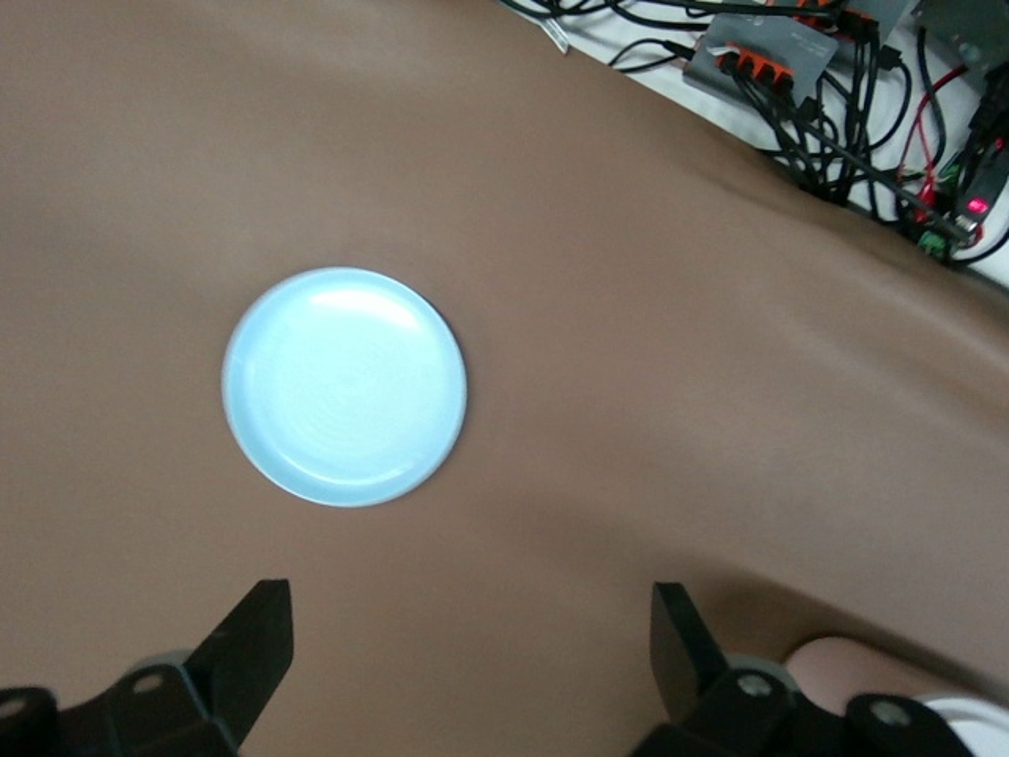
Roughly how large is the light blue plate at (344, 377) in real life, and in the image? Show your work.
Real span ≈ 18.9 cm
Edges: (223, 387), (465, 387)
Span in pixels = 465 - 223 = 242 px
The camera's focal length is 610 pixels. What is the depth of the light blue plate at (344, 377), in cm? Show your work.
Depth = focal length × real span / span in pixels = 610 × 18.9 / 242 = 47.6 cm
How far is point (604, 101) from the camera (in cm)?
48.6
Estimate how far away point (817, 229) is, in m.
0.497
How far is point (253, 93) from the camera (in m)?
0.477
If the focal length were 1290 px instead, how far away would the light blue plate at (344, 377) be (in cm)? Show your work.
Depth = focal length × real span / span in pixels = 1290 × 18.9 / 242 = 100.7 cm
